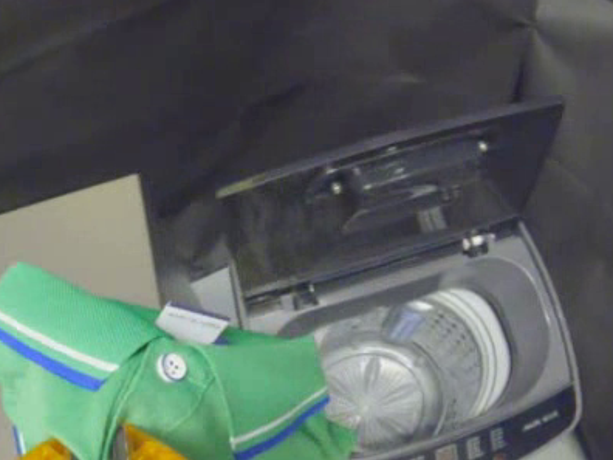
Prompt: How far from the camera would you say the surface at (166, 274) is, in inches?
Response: 14 in

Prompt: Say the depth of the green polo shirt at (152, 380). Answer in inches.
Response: 5 in

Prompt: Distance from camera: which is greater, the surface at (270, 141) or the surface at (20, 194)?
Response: the surface at (270, 141)

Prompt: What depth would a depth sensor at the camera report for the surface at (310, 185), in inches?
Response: 17 in

